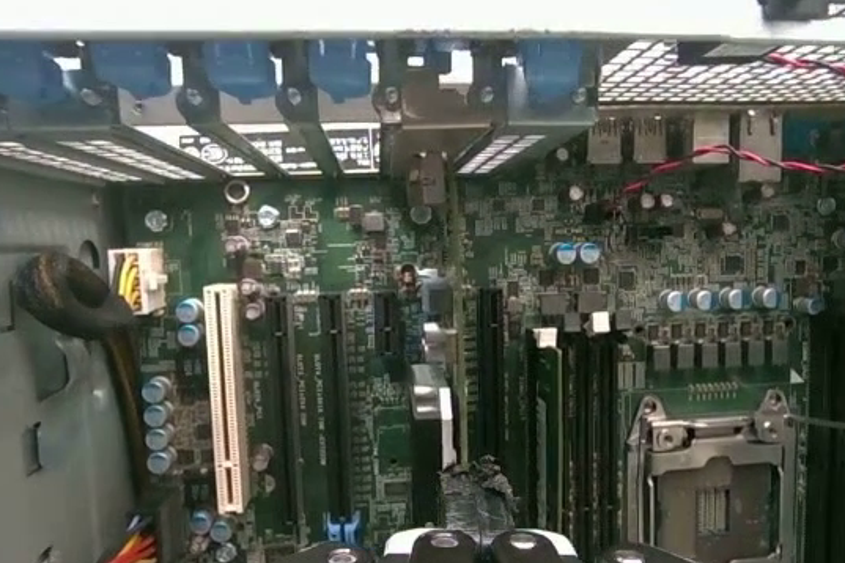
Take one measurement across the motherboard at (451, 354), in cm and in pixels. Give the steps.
Physical size ≈ 27.5 cm
Edge pixels: (141, 353), (810, 357)
Size in the image = √((810 - 141)² + (357 - 353)²) = 669 px
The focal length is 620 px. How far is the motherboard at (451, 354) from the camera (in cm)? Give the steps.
Depth = focal length × physical size / size in the image = 620 × 27.5 / 669 = 25.5 cm
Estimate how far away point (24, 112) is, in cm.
12.4
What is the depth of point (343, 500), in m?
0.245
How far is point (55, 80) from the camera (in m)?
0.119
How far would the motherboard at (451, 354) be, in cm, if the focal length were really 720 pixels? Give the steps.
Depth = focal length × physical size / size in the image = 720 × 27.5 / 669 = 29.6 cm
